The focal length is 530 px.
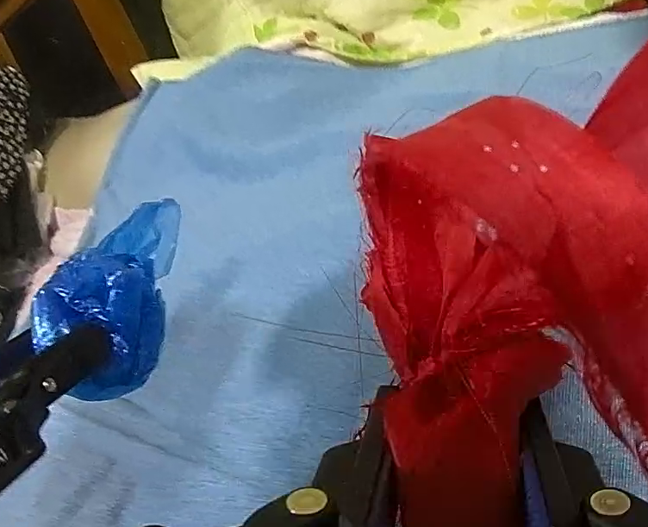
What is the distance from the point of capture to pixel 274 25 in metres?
0.870

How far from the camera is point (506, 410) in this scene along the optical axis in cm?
9.7

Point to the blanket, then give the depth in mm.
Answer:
(271, 171), 502 mm

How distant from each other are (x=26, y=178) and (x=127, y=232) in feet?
2.153

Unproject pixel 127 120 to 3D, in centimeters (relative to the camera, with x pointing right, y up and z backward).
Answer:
(-29.0, 19.9, -70.8)

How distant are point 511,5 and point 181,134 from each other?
45.8 centimetres

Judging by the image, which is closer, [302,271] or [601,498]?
[601,498]

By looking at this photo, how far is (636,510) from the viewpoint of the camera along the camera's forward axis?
66mm

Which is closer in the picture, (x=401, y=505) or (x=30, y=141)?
(x=401, y=505)

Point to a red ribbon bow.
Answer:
(529, 274)

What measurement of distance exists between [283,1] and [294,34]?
204 millimetres

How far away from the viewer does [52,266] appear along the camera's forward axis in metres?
0.677

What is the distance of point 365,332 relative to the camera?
0.287 meters

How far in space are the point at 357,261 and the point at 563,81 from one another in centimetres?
24.7

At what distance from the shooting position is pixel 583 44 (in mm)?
461

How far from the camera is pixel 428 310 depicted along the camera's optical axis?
107 millimetres

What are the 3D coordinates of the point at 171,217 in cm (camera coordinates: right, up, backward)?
(-8.4, 2.4, -28.1)

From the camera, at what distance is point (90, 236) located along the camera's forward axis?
0.631 metres

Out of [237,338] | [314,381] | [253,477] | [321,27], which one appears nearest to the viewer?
[253,477]
